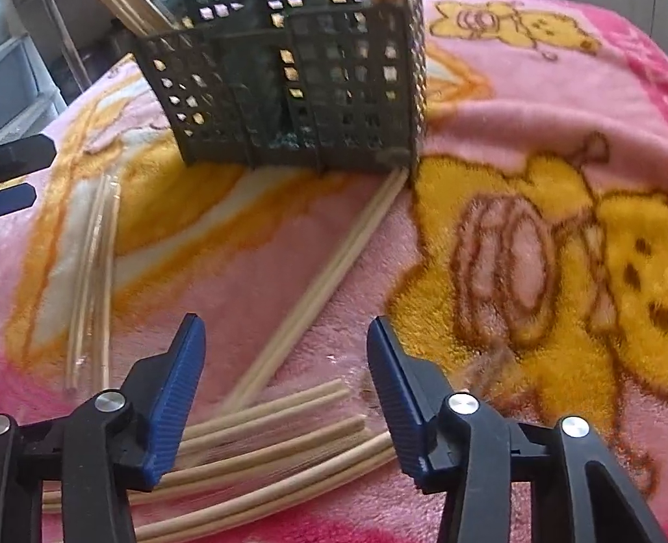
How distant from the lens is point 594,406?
133 mm

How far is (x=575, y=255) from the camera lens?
0.179m

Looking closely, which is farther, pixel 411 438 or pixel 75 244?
pixel 75 244

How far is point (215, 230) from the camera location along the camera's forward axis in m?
0.229

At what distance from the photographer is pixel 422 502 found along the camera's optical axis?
0.126 meters

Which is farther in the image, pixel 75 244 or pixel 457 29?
pixel 457 29

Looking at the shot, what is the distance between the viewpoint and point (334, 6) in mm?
157

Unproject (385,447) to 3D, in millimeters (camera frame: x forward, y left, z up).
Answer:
(138, -20, -66)

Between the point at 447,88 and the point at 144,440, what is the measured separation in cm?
31.4

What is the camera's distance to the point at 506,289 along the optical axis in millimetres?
176

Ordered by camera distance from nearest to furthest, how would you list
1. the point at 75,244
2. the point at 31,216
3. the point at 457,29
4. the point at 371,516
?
the point at 371,516 < the point at 75,244 < the point at 31,216 < the point at 457,29

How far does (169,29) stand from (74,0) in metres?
1.091

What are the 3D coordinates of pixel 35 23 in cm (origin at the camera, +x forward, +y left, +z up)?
(57.2, 65.9, 54.5)

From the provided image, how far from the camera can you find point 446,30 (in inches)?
14.72

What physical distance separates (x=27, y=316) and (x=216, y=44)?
0.213m

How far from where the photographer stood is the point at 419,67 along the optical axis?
20.0cm

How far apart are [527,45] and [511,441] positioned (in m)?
0.406

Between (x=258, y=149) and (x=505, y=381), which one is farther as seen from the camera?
(x=258, y=149)

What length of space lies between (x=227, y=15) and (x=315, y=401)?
0.697 ft

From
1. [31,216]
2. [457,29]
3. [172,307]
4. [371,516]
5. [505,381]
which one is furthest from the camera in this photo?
[457,29]

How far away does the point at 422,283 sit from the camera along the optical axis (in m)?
0.186

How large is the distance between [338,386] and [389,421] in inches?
2.60

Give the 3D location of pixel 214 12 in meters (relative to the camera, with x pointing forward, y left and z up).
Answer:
(0.234, 0.082, 0.186)
